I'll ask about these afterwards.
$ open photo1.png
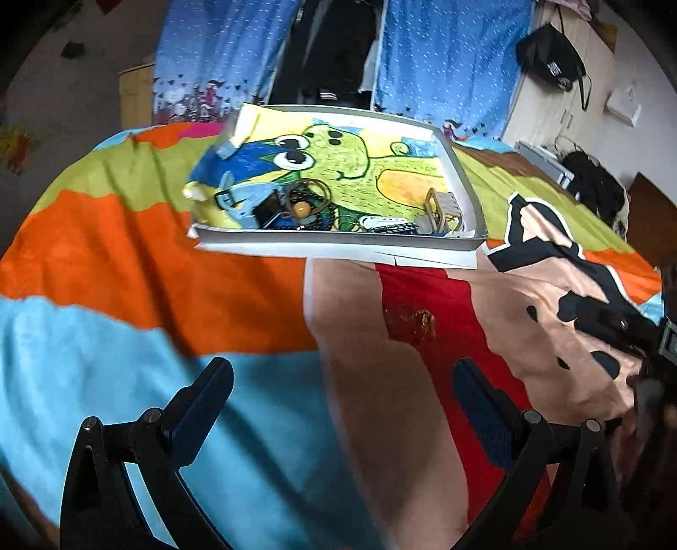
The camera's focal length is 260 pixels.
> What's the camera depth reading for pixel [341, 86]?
It's about 90.6cm away.
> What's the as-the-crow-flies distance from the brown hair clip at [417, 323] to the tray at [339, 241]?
Roughly 11.9cm.
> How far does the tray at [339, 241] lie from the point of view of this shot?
Around 27.1cm.
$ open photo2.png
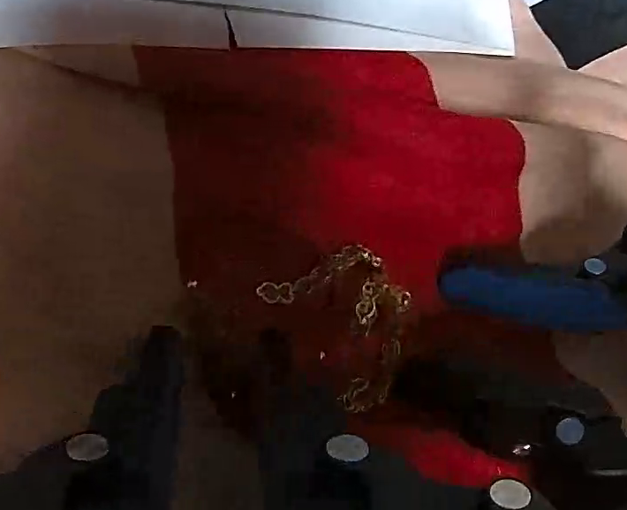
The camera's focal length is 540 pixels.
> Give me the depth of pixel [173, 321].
That's 11.7cm.
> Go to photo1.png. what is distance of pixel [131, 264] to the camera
Close to 19.9cm.
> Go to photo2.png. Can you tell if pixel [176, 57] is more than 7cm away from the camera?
Yes.
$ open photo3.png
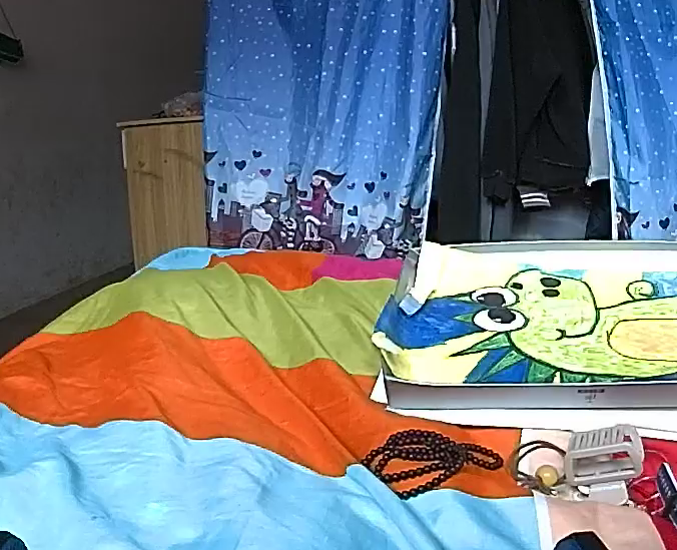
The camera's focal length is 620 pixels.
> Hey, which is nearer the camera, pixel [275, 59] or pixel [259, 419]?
Pixel [259, 419] is the nearer one.
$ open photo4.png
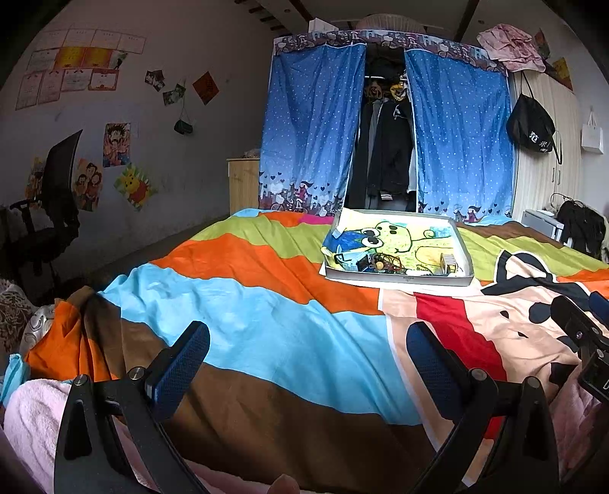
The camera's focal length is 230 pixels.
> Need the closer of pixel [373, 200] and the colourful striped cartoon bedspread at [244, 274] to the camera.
The colourful striped cartoon bedspread at [244, 274] is in front.
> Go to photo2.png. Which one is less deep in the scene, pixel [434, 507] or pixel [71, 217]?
That would be pixel [434, 507].
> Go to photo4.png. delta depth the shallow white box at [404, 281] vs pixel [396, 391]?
22.6cm.
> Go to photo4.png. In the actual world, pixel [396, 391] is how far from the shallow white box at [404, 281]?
Straight line: 27.1cm.
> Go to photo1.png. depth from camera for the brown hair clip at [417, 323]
The brown hair clip at [417, 323] sits about 25.9cm away.
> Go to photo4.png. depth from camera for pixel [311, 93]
Roughly 116.9cm.
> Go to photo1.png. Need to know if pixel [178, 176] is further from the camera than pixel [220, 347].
Yes.
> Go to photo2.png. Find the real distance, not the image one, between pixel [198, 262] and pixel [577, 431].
I get 9.8cm.
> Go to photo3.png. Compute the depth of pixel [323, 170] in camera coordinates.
147.3cm, roughly.
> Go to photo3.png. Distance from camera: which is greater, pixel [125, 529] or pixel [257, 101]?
Farther: pixel [257, 101]
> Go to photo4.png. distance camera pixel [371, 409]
I'd say 21.9cm.
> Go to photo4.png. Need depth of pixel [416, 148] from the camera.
It's about 110.0cm away.
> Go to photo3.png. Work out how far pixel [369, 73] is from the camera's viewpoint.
I'd say 137.5cm.
